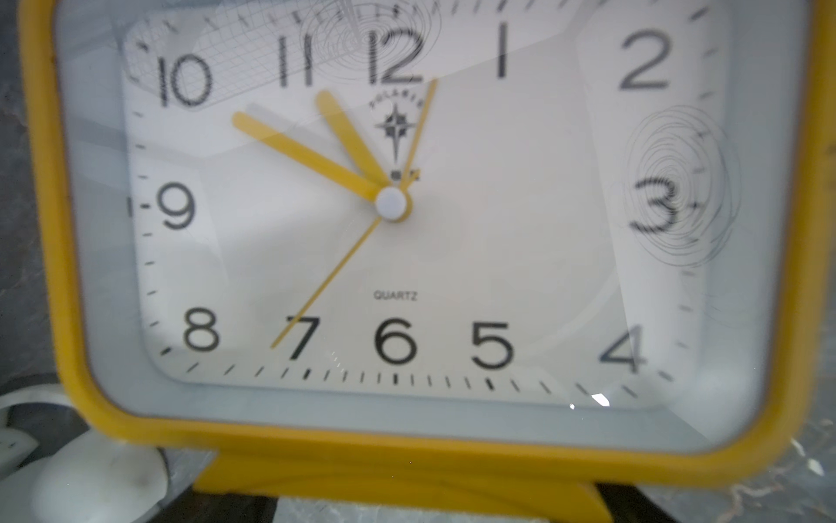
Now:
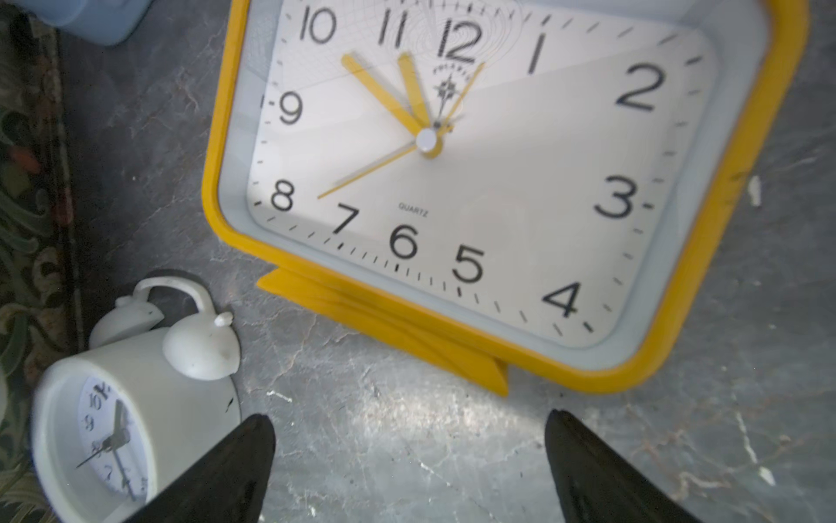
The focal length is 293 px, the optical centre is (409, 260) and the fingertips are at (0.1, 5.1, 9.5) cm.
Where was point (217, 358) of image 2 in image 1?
[129, 494]
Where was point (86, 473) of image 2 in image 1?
out of view
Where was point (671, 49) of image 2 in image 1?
[668, 6]
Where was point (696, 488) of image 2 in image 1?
[750, 500]
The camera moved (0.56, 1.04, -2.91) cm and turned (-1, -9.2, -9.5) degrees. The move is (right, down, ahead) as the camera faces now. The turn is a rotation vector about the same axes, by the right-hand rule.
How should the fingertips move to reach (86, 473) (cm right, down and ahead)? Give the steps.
In image 1: out of view, so can't triangulate
Depth ≈ 14.9 cm
Right of the camera ≈ -16.5 cm
Down from the camera ≈ 10.1 cm
From the fingertips = (right, down, depth) - fingertips = (-16.5, 10.1, 14.9) - (0.1, 5.1, 9.5) = (-16.6, 5.0, 5.4) cm
Between the fingers? no
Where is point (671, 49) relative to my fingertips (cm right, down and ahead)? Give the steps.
In image 1: (668, 6)
Lens distortion: small
Without the rotation = (668, 6) rotated by (1, 9.2, 9.5) degrees = (824, 6)
Disparity in x = 824 - 671 = 153 px
Pixels from centre = 824 - 409 = 415 px
Depth = (focal length · move right - pixels from centre · move ahead) / disparity = (293 · 0.56 - 415 · (-2.91)) / 153 = (164.08 - (-1207.65)) / 153 = 1371.73 / 153 = 9.0 cm
Right of the camera ≈ 8.1 cm
Down from the camera ≈ -6.0 cm
From the fingertips = (right, down, depth) - fingertips = (8.1, -6.0, 9.0) - (0.1, 5.1, 9.5) = (8.0, -11.1, -0.5) cm
Between the fingers? no
